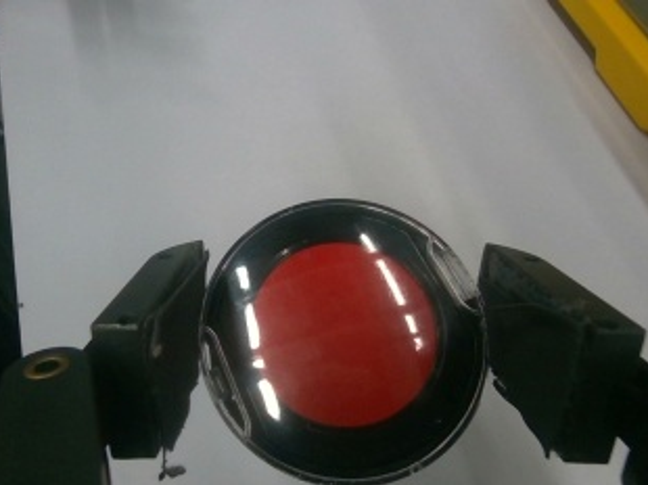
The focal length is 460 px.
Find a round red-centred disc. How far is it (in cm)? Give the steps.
Position in the image: (348, 329)
Edges: (345, 243), (345, 425)
Size in the image = 425 − 243 = 182 px
Physical size ≈ 3.3 cm
Distance from the camera = focal length × physical size ÷ size in the image = 460 × 3.3 ÷ 182 = 8.3 cm
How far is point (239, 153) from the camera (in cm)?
24.4
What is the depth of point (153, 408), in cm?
7.0
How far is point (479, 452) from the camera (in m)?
0.19
